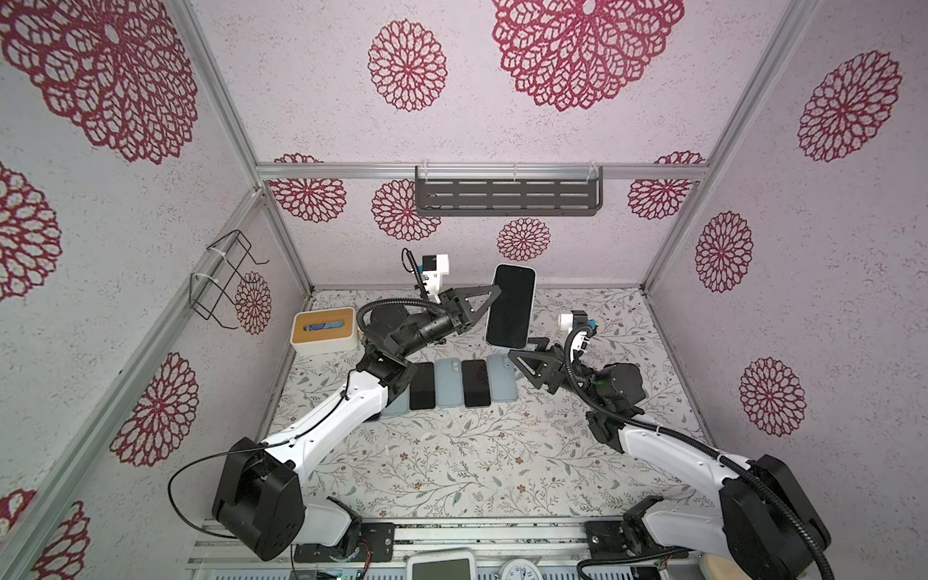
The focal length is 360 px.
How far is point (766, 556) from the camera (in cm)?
41.4
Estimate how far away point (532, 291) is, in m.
0.628
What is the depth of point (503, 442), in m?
0.900
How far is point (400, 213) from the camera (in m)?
1.059
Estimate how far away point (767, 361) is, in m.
0.807
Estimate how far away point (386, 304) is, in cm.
54.7
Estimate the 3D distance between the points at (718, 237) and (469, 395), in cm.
78.5
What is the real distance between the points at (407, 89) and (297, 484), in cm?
81.5
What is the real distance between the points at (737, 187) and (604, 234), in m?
0.344
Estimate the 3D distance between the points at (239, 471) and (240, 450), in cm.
2.3
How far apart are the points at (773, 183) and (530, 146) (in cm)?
54.0
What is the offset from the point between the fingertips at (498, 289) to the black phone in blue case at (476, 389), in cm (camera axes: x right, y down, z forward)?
-2.4, 24.2, 34.7
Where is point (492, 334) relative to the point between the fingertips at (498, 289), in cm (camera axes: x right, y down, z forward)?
-1.2, 7.9, -1.0
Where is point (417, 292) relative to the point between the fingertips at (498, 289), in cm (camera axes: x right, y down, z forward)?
-14.2, 0.4, 0.1
